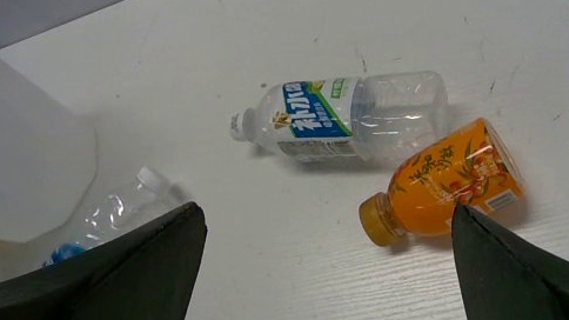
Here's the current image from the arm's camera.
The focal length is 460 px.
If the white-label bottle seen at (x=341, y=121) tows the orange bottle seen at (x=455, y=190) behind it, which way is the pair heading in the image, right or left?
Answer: Left
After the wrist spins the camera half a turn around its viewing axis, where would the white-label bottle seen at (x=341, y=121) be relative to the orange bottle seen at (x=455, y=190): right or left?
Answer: Right
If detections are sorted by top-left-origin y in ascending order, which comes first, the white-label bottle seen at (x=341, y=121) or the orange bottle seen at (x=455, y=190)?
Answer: The white-label bottle
